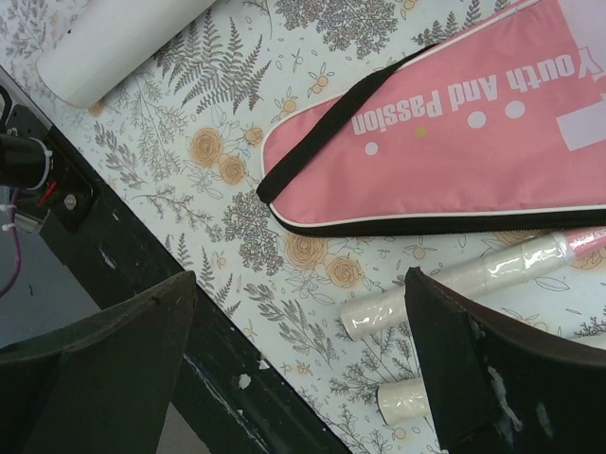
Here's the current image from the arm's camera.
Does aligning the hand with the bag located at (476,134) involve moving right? yes
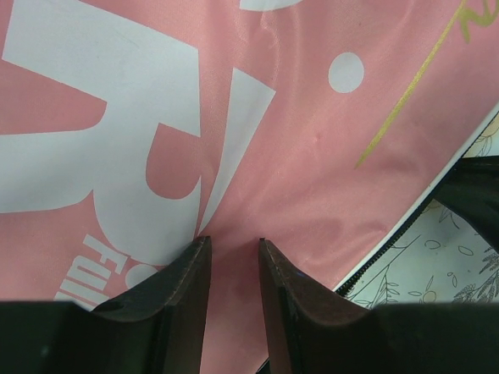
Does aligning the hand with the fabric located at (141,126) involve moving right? no
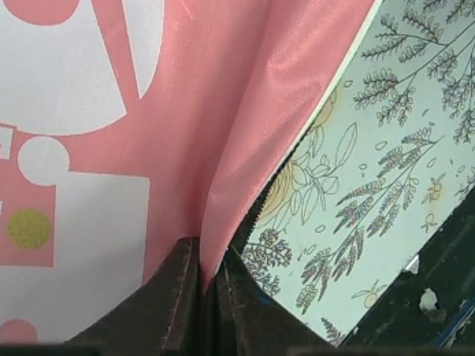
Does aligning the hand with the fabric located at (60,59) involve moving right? no
